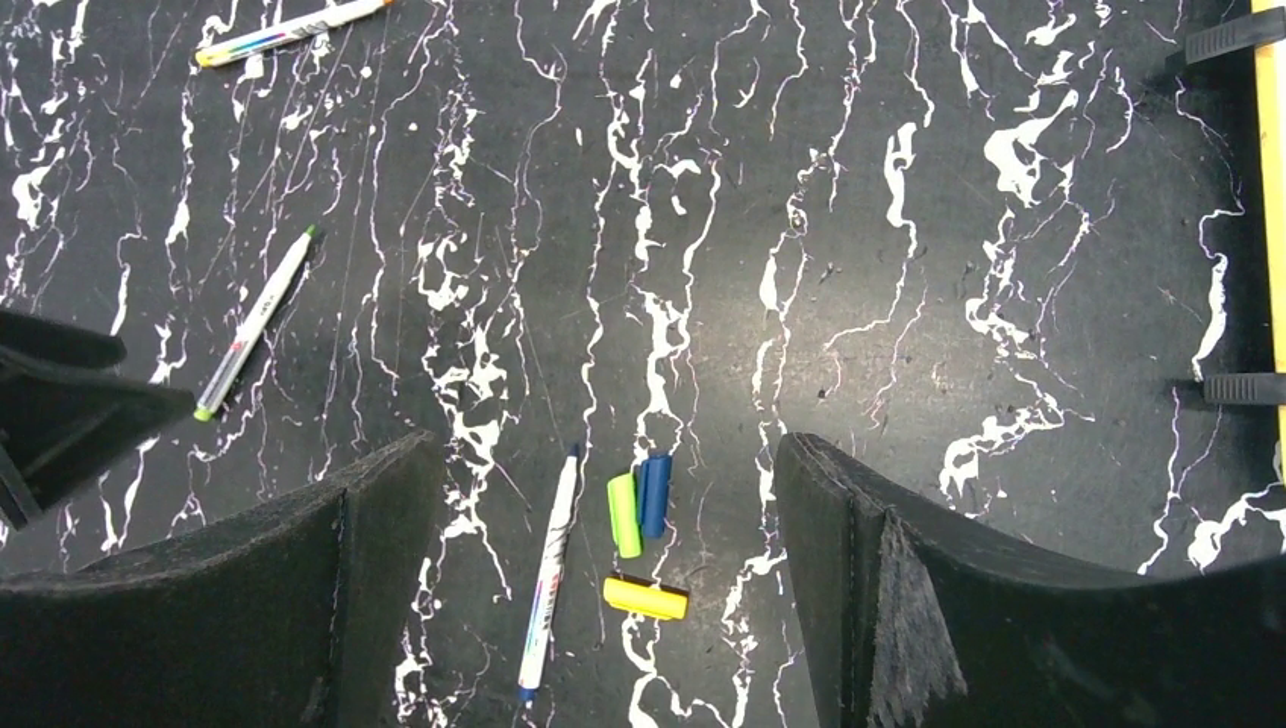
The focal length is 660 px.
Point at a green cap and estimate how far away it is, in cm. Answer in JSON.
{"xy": [622, 507], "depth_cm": 33.4}
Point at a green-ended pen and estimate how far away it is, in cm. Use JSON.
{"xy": [252, 326], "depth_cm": 38.7}
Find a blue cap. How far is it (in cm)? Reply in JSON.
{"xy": [654, 470], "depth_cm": 33.0}
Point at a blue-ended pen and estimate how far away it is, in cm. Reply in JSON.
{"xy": [560, 516], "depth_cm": 34.1}
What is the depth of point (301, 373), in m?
0.387
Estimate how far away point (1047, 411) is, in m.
0.304
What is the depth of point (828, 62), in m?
0.333
